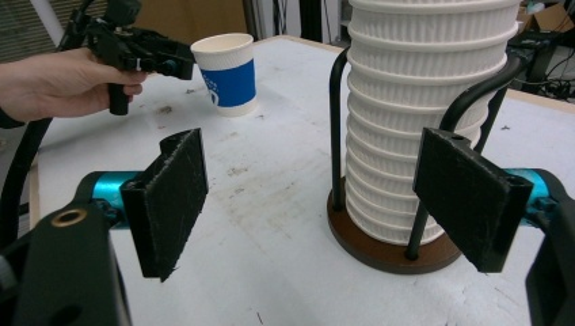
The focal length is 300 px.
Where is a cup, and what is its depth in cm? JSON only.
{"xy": [223, 52], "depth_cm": 34.7}
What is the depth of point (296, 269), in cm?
20.8
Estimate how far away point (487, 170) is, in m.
0.074
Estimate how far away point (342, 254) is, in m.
0.214
